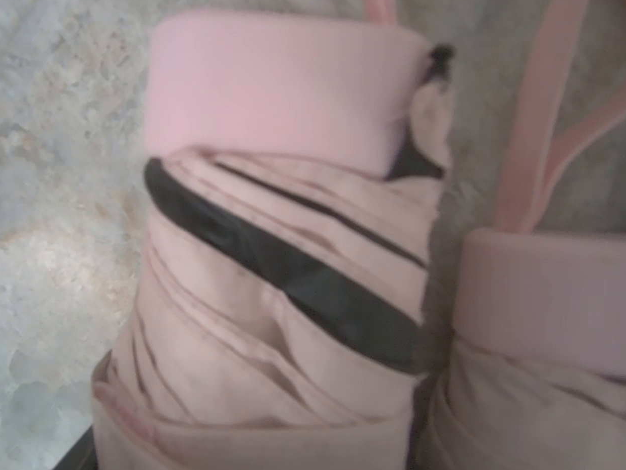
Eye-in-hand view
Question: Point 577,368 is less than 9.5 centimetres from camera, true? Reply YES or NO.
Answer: YES

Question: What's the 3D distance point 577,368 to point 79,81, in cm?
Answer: Somewhere around 12.0 centimetres.

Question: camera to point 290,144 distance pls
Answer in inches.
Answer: 2.4 inches.

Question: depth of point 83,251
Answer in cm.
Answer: Close to 8.2 centimetres.

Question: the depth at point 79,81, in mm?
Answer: Approximately 73 millimetres.

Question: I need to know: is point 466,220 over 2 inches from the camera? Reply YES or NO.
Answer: YES

